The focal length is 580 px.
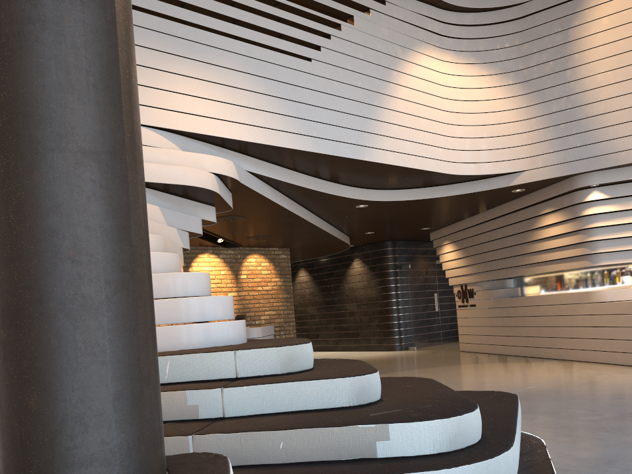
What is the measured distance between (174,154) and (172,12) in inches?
53.1

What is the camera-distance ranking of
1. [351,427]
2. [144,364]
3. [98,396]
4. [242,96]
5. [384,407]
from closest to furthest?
1. [98,396]
2. [144,364]
3. [351,427]
4. [384,407]
5. [242,96]

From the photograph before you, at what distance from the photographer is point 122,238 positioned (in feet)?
4.41

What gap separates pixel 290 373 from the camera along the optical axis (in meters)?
3.40

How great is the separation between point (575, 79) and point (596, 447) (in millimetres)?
5849

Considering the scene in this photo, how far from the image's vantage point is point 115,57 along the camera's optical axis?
141 cm

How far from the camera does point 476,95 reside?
28.7 ft

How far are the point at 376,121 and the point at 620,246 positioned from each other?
4.01 m

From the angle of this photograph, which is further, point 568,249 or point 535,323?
point 535,323

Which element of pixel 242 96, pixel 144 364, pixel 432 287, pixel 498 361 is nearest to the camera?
pixel 144 364

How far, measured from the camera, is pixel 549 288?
33.3ft

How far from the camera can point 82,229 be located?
1.28m

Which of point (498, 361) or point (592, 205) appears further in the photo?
point (498, 361)

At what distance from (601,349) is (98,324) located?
8.76 meters

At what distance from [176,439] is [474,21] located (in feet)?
25.9

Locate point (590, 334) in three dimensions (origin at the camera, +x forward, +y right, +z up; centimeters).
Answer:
(875, 416, -148)

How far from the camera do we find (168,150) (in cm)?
550

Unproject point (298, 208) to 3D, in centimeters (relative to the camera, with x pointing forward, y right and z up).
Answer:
(865, -26, 41)

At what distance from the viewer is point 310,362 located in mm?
3493

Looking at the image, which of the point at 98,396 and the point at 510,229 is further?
the point at 510,229

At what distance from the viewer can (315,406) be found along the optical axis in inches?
120

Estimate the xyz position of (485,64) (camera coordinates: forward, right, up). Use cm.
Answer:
(880, 245, 247)

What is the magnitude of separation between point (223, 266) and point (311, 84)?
5.56 m
